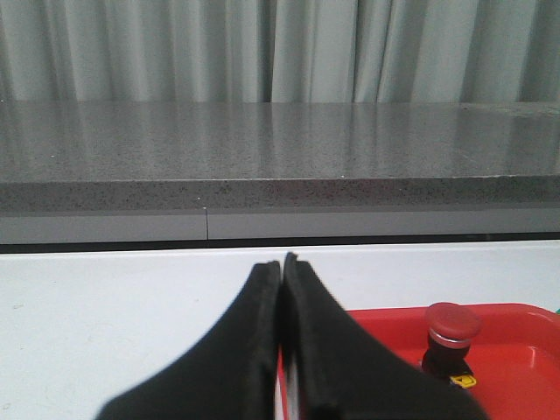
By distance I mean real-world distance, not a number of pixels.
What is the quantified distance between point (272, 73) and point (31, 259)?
0.686 meters

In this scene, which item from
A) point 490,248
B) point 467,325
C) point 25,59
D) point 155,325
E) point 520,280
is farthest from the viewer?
point 25,59

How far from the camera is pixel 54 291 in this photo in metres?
0.473

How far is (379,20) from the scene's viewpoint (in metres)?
0.997

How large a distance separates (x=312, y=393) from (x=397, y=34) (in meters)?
1.060

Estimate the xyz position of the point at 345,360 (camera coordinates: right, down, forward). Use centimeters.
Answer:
(1.0, 2.8, 7.0)

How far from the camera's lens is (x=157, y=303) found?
0.457 metres

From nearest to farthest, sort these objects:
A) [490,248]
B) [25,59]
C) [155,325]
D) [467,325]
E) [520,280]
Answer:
[467,325] → [155,325] → [520,280] → [490,248] → [25,59]

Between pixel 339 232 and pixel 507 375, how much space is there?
26.9 centimetres

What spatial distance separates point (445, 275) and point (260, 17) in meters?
0.730

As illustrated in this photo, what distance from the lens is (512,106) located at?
1.052m

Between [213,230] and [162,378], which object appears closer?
[162,378]

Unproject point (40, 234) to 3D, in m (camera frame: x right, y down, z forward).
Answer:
(-0.308, 0.057, 0.555)

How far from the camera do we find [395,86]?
1073 mm

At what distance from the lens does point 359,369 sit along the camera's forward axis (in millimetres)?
67

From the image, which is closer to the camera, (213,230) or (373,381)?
(373,381)

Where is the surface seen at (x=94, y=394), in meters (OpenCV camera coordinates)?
(-0.148, 0.162, 0.344)

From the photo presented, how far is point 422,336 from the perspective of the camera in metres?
0.389

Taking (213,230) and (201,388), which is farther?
(213,230)

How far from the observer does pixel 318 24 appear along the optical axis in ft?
3.210

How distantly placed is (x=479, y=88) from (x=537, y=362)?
85.2 centimetres

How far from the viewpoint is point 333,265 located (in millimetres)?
533

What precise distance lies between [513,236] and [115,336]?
1.727ft
